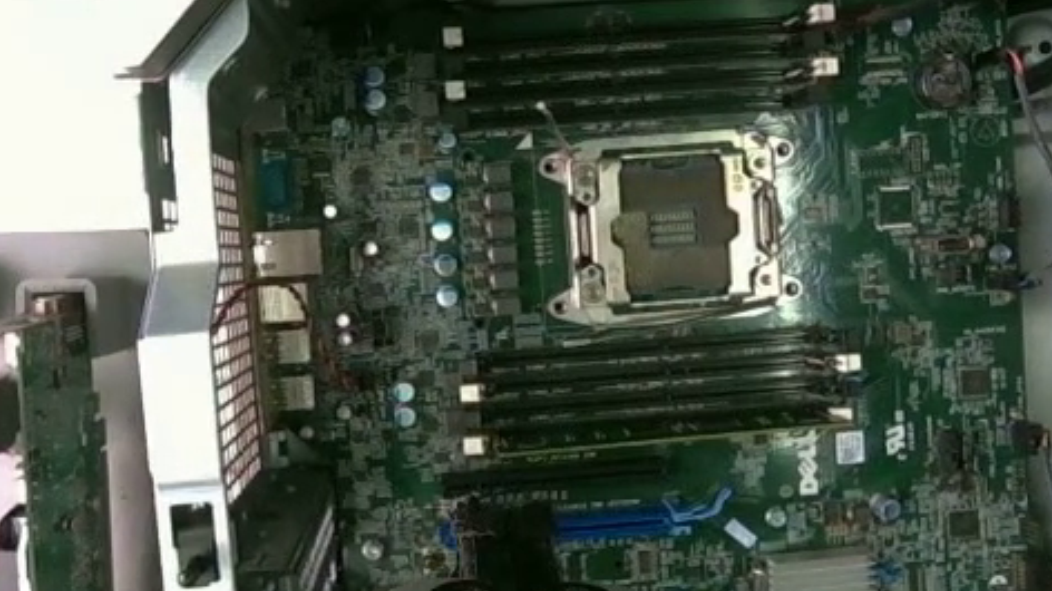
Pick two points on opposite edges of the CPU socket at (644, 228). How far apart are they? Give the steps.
Physical size ≈ 8.4 cm
Endpoints: (569, 234), (778, 220)
Size in the image = √((778 − 569)² + (234 − 220)²) = 209 px
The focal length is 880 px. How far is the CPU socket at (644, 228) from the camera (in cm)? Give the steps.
Depth = focal length × physical size ÷ size in the image = 880 × 8.4 ÷ 209 = 35.4 cm
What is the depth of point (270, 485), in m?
0.316
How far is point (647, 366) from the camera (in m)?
0.349
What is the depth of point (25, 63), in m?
0.365
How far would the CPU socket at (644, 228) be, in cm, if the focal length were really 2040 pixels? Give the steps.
Depth = focal length × physical size ÷ size in the image = 2040 × 8.4 ÷ 209 = 82.0 cm
